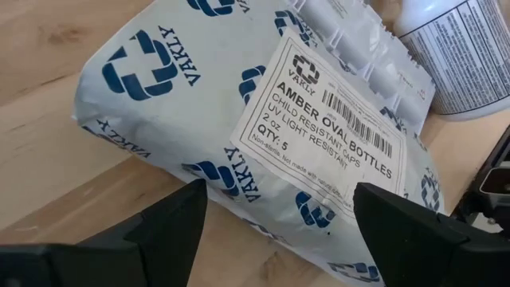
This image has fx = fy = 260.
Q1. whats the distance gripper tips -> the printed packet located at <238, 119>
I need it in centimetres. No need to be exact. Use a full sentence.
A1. Distance from the claw tips to the printed packet located at <238, 119> is estimated at 3 cm.

